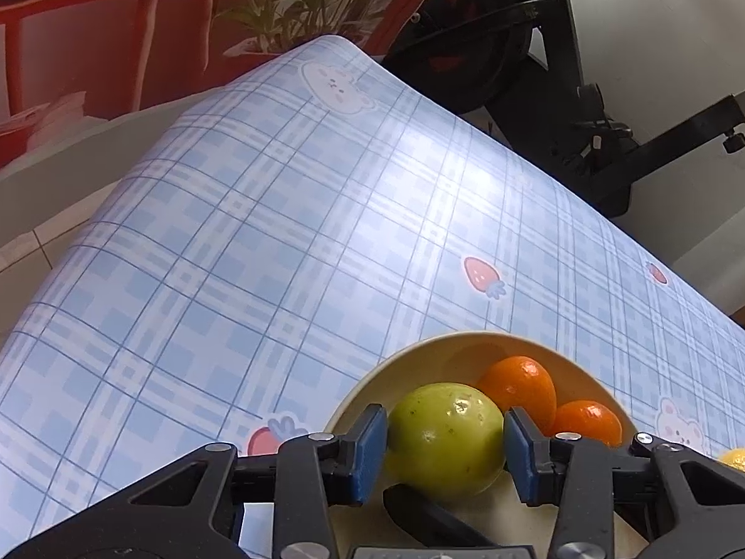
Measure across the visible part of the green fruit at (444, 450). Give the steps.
Physical size ≈ 3.8 cm
Endpoints: (444, 383), (444, 500)
Apparent size = 500 - 383 = 117 px
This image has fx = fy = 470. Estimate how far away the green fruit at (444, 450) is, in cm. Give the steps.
Depth = focal length * physical size / apparent size = 470 * 3.8 / 117 = 15.3 cm
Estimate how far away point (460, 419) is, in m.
0.14
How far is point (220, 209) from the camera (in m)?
0.20
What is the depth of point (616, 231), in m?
0.41
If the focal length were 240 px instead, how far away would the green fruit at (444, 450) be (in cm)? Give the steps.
Depth = focal length * physical size / apparent size = 240 * 3.8 / 117 = 7.8 cm
